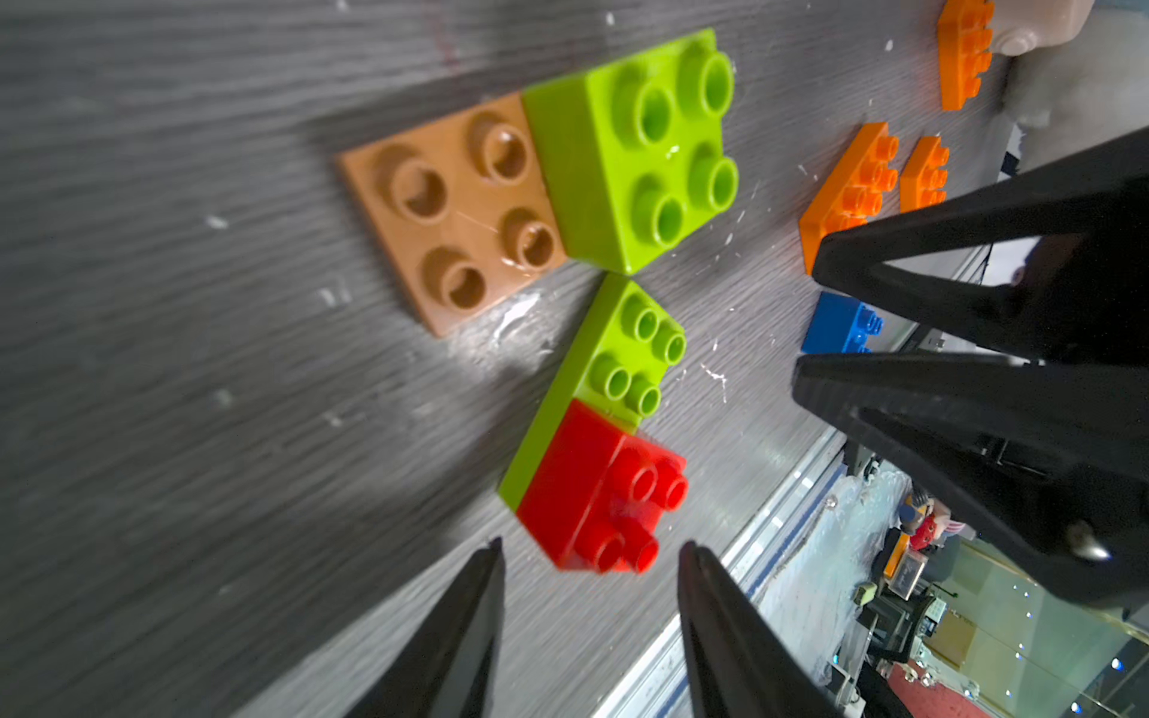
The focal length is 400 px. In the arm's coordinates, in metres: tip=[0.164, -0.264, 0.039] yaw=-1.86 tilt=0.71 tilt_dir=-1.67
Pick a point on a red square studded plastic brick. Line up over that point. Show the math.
Red square studded plastic brick: at (596, 498)
Where the gripper would land: (524, 511)
Error right in the image: about 0.001 m
Error up in the image: about 0.022 m
Image right, in the arm's axes = (cos(yaw), sin(yaw)) = (cos(-1.86), sin(-1.86)) = (-0.285, -0.958)
Image up, in the arm's axes = (-sin(yaw), cos(yaw)) = (0.958, -0.285)
Move = error right * image right + error up * image up = 0.001 * (-0.285, -0.958) + 0.022 * (0.958, -0.285) = (0.021, -0.007) m
Goal = tip + move = (0.164, -0.264) + (0.021, -0.007) = (0.185, -0.271) m
Distance to move = sqrt(0.021^2 + (-0.007)^2) = 0.022 m
Lined up before the move (within 0.02 m)? 0.022 >= 0.02, so no
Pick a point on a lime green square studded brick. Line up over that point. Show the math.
Lime green square studded brick: at (635, 148)
Where the gripper would land: (524, 511)
Error right in the image: about 0.007 m
Error up in the image: about 0.086 m
Image right, in the arm's axes = (cos(yaw), sin(yaw)) = (cos(-1.86), sin(-1.86)) = (-0.285, -0.958)
Image up, in the arm's axes = (-sin(yaw), cos(yaw)) = (0.958, -0.285)
Move = error right * image right + error up * image up = 0.007 * (-0.285, -0.958) + 0.086 * (0.958, -0.285) = (0.080, -0.031) m
Goal = tip + move = (0.164, -0.264) + (0.080, -0.031) = (0.244, -0.295) m
Distance to move = sqrt(0.080^2 + (-0.031)^2) = 0.086 m
Lined up before the move (within 0.02 m)? 0.086 >= 0.02, so no
